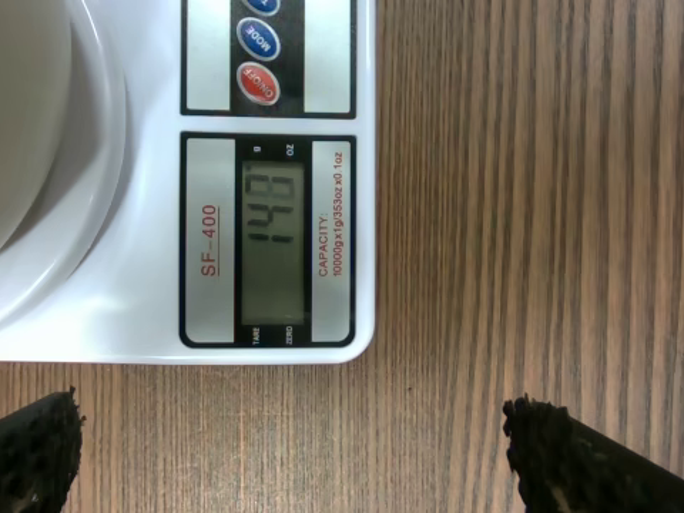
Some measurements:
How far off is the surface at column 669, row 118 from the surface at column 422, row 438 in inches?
6
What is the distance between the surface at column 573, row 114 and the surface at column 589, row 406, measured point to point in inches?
4
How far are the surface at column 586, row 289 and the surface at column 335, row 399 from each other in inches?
4
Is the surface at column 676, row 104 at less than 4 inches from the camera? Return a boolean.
False
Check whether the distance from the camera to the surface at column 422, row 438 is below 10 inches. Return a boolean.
True
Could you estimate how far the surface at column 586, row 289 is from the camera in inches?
7
